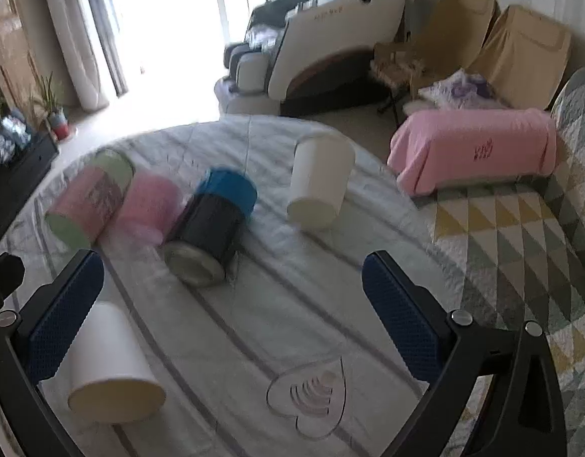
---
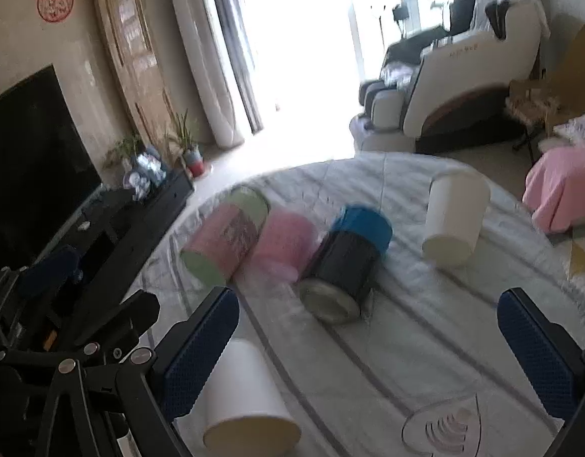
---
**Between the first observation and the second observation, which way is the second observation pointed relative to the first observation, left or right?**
left

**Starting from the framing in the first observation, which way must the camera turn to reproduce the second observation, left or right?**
left

